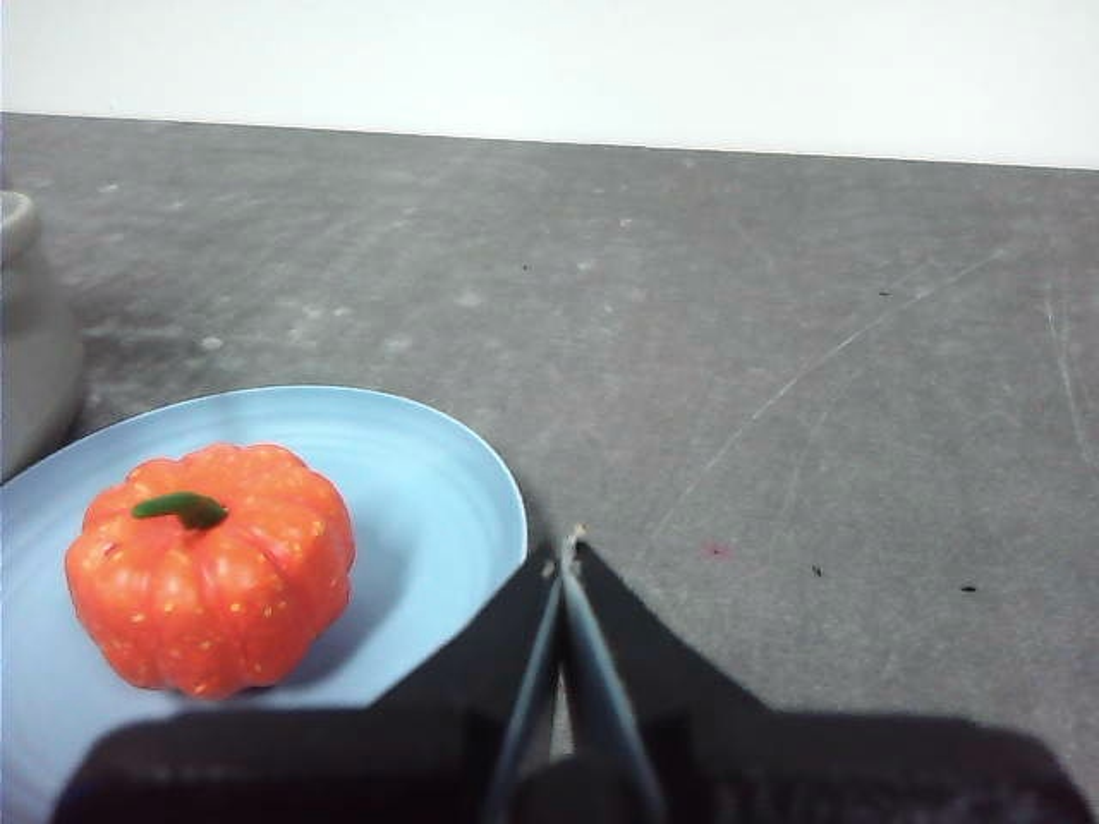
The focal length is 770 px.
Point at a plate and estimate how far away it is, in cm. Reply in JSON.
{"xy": [433, 498], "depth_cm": 31.2}
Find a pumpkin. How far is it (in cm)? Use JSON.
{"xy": [208, 565], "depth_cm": 21.7}
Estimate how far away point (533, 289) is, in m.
0.48
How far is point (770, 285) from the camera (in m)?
0.48
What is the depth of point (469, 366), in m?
0.41
